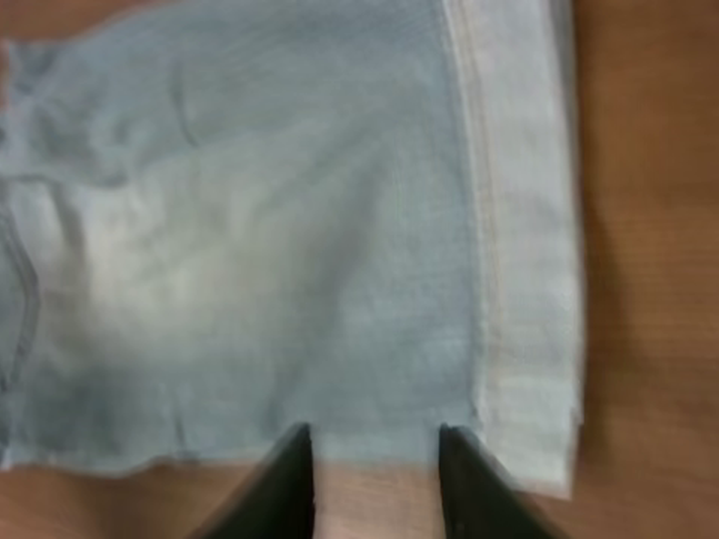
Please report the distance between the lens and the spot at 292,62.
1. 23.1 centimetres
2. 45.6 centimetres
1
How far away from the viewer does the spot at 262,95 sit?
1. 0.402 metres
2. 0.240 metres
2
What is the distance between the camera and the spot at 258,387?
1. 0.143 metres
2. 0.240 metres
2
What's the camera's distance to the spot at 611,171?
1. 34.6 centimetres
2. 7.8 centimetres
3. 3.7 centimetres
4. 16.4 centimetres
4
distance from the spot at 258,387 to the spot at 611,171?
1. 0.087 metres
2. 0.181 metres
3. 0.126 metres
2
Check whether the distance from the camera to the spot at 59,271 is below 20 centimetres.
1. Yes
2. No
2
